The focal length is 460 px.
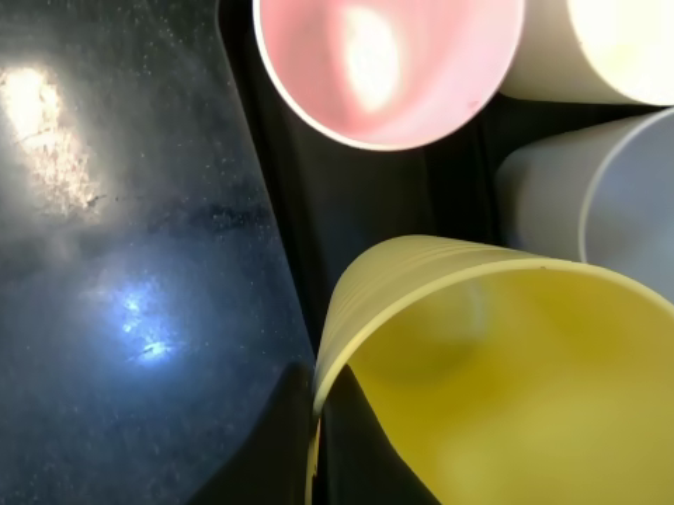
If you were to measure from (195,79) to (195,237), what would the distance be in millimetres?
71

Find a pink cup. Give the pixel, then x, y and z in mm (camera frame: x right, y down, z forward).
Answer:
(386, 63), at (22, -85, 207)

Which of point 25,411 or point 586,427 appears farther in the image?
point 25,411

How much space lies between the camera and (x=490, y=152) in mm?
219

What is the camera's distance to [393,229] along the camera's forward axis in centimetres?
22.8

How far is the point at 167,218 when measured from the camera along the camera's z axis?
0.20 meters

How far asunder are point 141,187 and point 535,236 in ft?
0.56

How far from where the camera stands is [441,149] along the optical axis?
0.722ft

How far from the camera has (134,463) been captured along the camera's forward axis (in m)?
0.22

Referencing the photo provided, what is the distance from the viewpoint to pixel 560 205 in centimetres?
16.7

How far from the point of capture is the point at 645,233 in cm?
19.3

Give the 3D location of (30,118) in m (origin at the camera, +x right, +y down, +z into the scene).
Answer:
(-0.132, -0.058, 0.183)

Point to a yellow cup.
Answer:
[527,379]

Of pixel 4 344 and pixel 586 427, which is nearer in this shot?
pixel 586 427

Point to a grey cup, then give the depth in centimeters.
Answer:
[639,197], 19.3 centimeters

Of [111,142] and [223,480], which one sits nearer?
[223,480]

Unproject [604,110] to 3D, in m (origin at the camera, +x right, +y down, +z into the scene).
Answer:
(0.119, -0.064, 0.216)

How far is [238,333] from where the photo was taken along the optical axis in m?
0.22

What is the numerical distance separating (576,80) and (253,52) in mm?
128

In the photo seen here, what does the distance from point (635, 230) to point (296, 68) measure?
0.505 feet
